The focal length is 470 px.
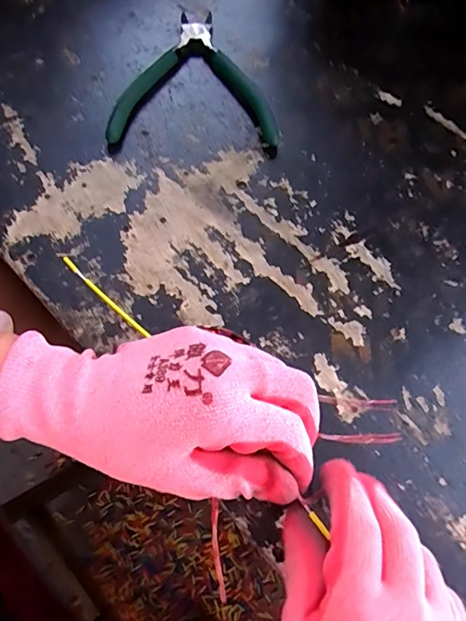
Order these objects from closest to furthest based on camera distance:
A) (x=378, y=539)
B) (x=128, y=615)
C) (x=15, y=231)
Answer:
1. (x=378, y=539)
2. (x=15, y=231)
3. (x=128, y=615)

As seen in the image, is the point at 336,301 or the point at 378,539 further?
the point at 336,301

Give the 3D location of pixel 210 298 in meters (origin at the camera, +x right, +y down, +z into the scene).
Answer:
(-0.016, -0.008, 0.325)

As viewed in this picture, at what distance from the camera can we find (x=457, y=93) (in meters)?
0.404

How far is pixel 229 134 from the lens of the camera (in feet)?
1.233

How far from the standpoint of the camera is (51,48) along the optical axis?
391mm

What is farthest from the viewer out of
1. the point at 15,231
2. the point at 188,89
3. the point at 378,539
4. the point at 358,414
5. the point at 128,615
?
the point at 128,615

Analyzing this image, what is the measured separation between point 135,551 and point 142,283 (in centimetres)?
61.4

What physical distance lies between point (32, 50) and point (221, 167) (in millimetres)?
196

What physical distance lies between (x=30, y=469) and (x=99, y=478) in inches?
4.95

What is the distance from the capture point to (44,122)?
1.224 feet

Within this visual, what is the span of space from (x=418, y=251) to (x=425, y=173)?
0.229 ft

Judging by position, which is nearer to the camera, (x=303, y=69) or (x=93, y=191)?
(x=93, y=191)

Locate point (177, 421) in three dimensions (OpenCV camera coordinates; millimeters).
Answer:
(-24, 48, 202)

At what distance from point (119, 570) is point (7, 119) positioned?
2.276 feet

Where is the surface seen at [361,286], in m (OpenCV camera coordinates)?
(0.090, -0.017, 0.336)

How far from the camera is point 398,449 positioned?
0.970 ft

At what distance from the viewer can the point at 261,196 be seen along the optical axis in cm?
35.8

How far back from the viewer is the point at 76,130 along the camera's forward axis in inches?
14.56

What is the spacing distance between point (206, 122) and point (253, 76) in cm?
6.6

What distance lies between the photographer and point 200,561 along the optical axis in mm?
765

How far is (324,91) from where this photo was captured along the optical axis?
39.9 cm

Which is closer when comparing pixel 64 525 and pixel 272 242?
pixel 272 242
